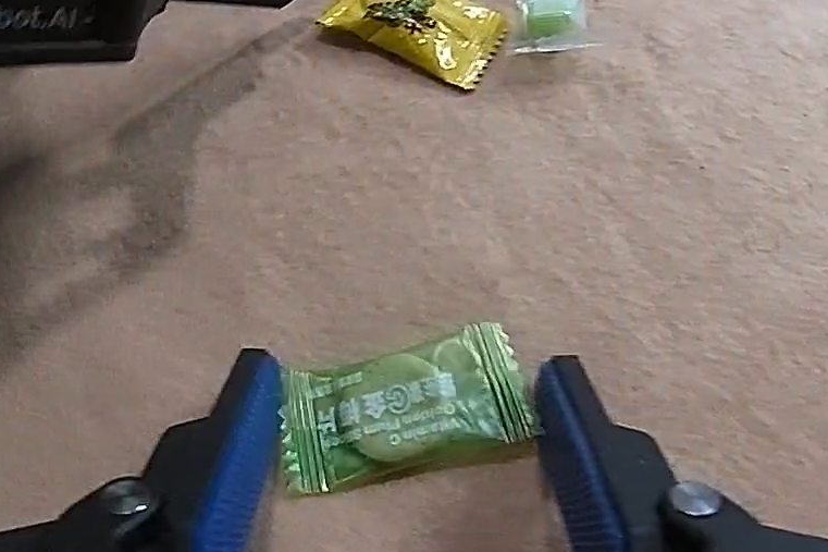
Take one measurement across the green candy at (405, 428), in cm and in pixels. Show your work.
Real span: about 2.3 cm
Opposite edges: (390, 353), (415, 473)
Span in the image = sqrt((415 - 390)^2 + (473 - 353)^2) = 123 px
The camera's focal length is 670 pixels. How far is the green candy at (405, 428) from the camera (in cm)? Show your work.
Depth = focal length * real span / span in the image = 670 * 2.3 / 123 = 12.5 cm
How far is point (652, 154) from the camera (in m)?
0.15
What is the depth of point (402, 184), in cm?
15.2
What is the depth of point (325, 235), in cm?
14.5
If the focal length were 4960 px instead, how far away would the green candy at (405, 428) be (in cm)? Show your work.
Depth = focal length * real span / span in the image = 4960 * 2.3 / 123 = 92.7 cm
